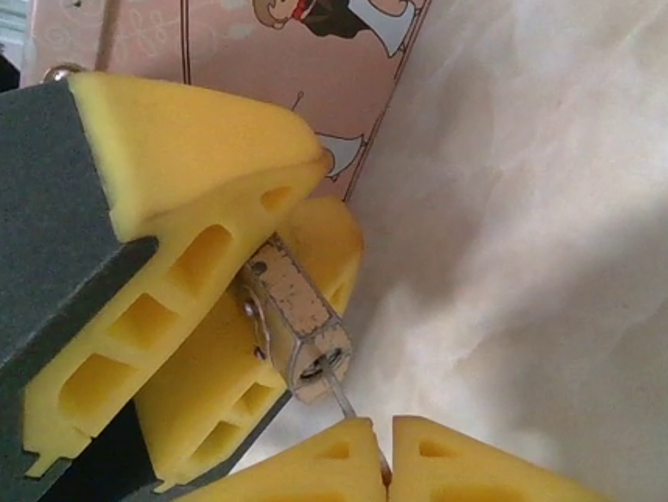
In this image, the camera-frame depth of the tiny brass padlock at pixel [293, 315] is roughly 101 mm.
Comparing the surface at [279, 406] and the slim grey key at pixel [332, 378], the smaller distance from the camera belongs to the slim grey key at pixel [332, 378].
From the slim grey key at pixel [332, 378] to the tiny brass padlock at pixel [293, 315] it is 15 mm.
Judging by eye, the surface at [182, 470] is 119 mm from the camera.
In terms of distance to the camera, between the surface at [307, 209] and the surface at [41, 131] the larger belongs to the surface at [307, 209].
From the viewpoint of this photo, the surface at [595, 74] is 95 mm away.
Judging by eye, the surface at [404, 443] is 82 mm from the camera.
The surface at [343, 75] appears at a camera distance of 152 mm.
